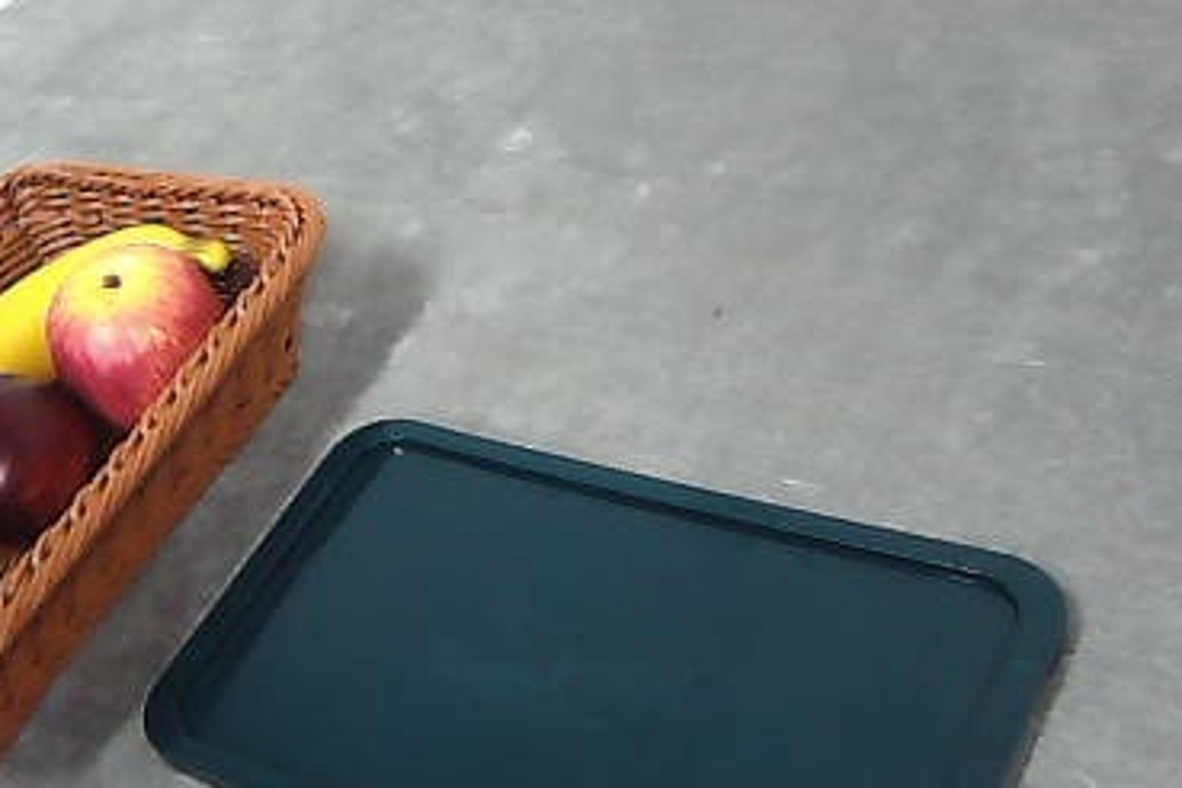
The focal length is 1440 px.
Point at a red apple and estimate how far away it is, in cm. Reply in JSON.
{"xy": [139, 309], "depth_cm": 53.7}
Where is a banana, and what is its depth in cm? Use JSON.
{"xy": [4, 334], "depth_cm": 58.2}
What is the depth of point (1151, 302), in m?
0.499
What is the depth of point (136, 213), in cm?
62.1
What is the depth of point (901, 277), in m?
0.542
